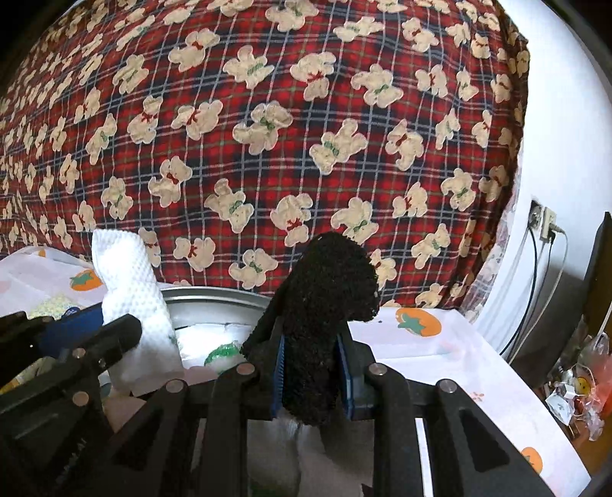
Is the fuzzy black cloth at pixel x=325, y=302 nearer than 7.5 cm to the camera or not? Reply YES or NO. NO.
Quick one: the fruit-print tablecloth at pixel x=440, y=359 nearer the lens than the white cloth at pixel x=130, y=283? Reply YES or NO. NO.
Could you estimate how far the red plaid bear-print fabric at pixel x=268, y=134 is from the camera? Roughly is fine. 27 cm.
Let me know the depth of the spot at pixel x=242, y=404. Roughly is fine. 6 cm.
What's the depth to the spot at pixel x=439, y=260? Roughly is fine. 38 cm.
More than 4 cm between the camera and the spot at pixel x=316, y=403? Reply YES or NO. YES.
